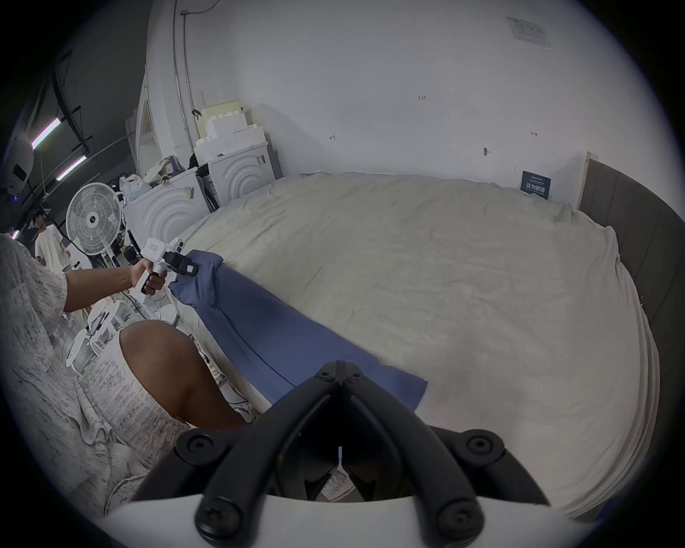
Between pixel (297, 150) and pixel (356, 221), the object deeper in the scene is pixel (297, 150).
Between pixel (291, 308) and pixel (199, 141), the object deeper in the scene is pixel (199, 141).
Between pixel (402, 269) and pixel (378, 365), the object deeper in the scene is pixel (402, 269).
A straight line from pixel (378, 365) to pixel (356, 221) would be 44 centimeters long.
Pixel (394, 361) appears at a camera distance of 26 centimeters.
